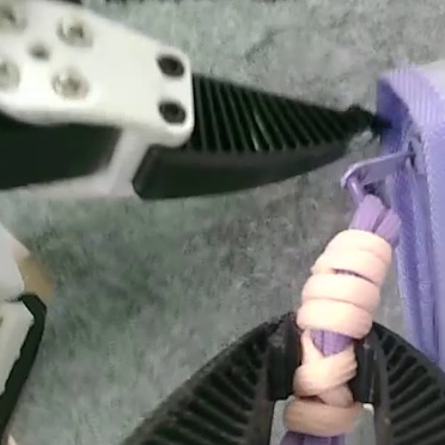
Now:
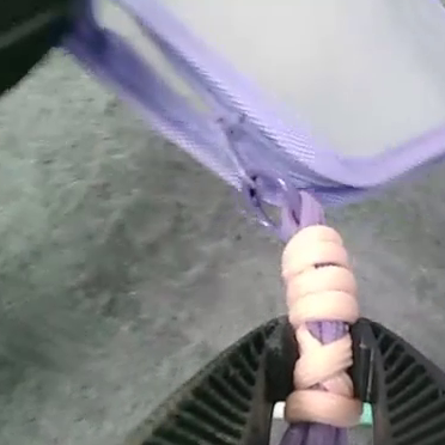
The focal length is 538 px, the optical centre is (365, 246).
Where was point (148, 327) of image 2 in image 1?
[260, 287]
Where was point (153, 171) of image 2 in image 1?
hidden
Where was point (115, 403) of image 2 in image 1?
hidden
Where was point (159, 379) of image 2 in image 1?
hidden
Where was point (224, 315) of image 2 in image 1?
hidden
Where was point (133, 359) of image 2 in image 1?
[241, 316]
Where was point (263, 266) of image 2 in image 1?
hidden
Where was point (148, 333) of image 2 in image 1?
[259, 293]
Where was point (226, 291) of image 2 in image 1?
hidden
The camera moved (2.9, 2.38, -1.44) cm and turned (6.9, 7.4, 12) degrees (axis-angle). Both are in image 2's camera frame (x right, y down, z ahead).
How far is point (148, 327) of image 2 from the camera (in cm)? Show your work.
Match in image 1: (260, 287)
Lens distortion: small
Corrected for the turn = (260, 287) rotated by (-6.9, -7.4, -12) degrees = (202, 385)
Parallax in y = 385 - 327 = 58 px
Pixels from centre = 385 - 246 = 139 px
Depth = (focal length × move down - pixels from centre × move ahead) / parallax = (538 × 2.38 - 139 × (-1.44)) / 58 = (1280.44 - (-200.16)) / 58 = 1480.6 / 58 = 25.5 cm
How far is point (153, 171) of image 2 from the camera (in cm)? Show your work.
Match in image 1: hidden, so can't triangulate
Estimated depth ≈ 27.5 cm
